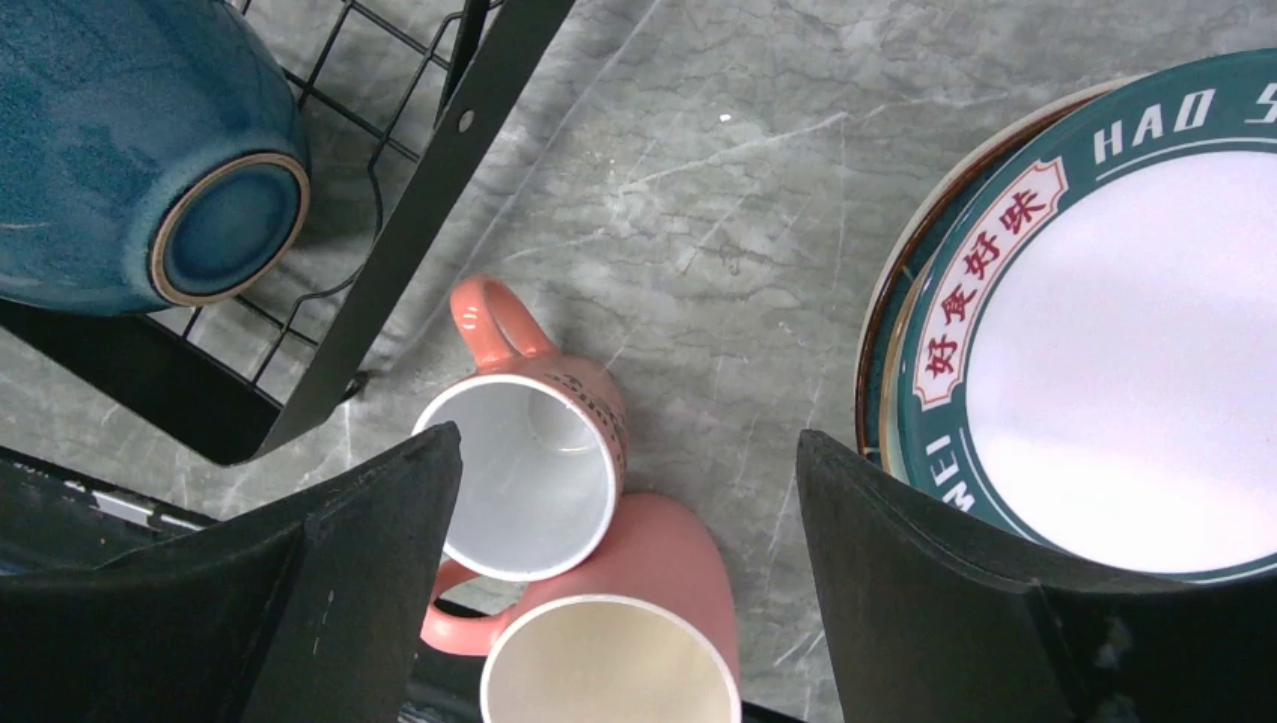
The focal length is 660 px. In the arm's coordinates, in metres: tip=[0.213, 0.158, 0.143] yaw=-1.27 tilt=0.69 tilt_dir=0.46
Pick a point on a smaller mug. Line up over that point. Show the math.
Smaller mug: pixel (533, 410)
Spot straight below the gripper: (681, 343)
Offset right in the picture ~ -0.066 m
Offset up in the picture ~ -0.031 m
Picture right, in the arm's axes = (cos(yaw), sin(yaw)) = (cos(-1.27), sin(-1.27)) = (0.296, -0.955)
Picture up, in the arm's axes = (-sin(yaw), cos(yaw)) = (0.955, 0.296)
Move = offset right * picture right + offset up * picture up = -0.066 * (0.296, -0.955) + (-0.031) * (0.955, 0.296) = (-0.049, 0.054) m
Goal = tip + move = (0.213, 0.158) + (-0.049, 0.054) = (0.164, 0.212) m
Length of the move = sqrt((-0.049)**2 + 0.054**2) = 0.073 m
Lined up before moving (within 0.02 m)? 0.073 >= 0.02, so no
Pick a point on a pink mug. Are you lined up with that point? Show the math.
Pink mug: pixel (609, 648)
Spot straight below the gripper: (681, 343)
Offset right in the picture ~ -0.017 m
Offset up in the picture ~ -0.091 m
Picture right, in the arm's axes = (cos(yaw), sin(yaw)) = (cos(-1.27), sin(-1.27)) = (0.296, -0.955)
Picture up, in the arm's axes = (-sin(yaw), cos(yaw)) = (0.955, 0.296)
Move = offset right * picture right + offset up * picture up = -0.017 * (0.296, -0.955) + (-0.091) * (0.955, 0.296) = (-0.092, -0.011) m
Goal = tip + move = (0.213, 0.158) + (-0.092, -0.011) = (0.121, 0.147) m
Length of the move = sqrt((-0.092)**2 + (-0.011)**2) = 0.093 m
Lined up (within 0.02 m)? 0.093 >= 0.02, so no
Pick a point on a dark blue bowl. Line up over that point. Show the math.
Dark blue bowl: pixel (157, 161)
Spot straight below the gripper: (681, 343)
Offset right in the picture ~ -0.136 m
Offset up in the picture ~ 0.067 m
Picture right, in the arm's axes = (cos(yaw), sin(yaw)) = (cos(-1.27), sin(-1.27)) = (0.296, -0.955)
Picture up, in the arm's axes = (-sin(yaw), cos(yaw)) = (0.955, 0.296)
Move = offset right * picture right + offset up * picture up = -0.136 * (0.296, -0.955) + 0.067 * (0.955, 0.296) = (0.024, 0.150) m
Goal = tip + move = (0.213, 0.158) + (0.024, 0.150) = (0.237, 0.308) m
Length of the move = sqrt(0.024**2 + 0.150**2) = 0.152 m
Lined up before moving (within 0.02 m)? 0.152 >= 0.02, so no
